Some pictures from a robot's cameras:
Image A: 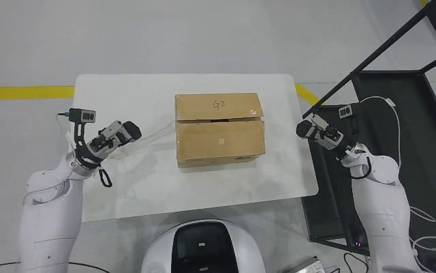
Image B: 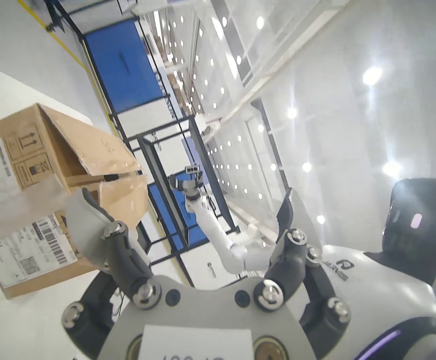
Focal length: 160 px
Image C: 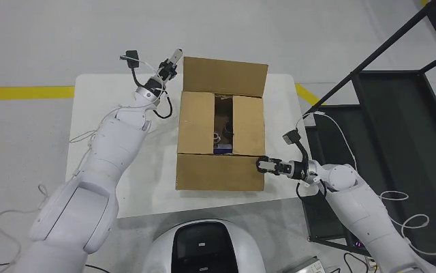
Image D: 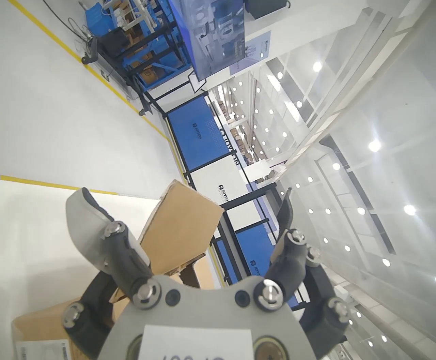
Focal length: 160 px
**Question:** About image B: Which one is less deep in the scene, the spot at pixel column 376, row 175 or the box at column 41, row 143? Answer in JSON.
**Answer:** {"estimate": "box at column 41, row 143"}

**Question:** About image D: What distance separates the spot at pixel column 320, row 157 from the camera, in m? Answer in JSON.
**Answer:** {"estimate_m": 4.55}

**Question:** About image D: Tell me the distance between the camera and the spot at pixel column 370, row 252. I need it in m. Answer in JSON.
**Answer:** {"estimate_m": 3.95}

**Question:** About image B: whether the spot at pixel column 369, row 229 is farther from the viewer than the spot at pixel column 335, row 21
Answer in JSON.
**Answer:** {"estimate": true}

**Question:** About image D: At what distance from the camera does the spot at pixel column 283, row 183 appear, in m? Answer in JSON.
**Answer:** {"estimate_m": 6.12}

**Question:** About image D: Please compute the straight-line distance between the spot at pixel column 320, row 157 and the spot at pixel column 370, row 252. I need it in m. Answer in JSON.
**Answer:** {"estimate_m": 2.83}

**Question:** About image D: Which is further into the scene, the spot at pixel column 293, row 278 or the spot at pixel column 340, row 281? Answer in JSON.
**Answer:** {"estimate": "spot at pixel column 340, row 281"}

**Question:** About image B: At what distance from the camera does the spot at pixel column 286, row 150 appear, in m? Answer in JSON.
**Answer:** {"estimate_m": 4.72}

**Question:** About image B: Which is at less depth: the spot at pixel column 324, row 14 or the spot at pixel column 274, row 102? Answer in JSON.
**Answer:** {"estimate": "spot at pixel column 324, row 14"}

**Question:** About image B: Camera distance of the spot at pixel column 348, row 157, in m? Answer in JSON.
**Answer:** {"estimate_m": 3.59}

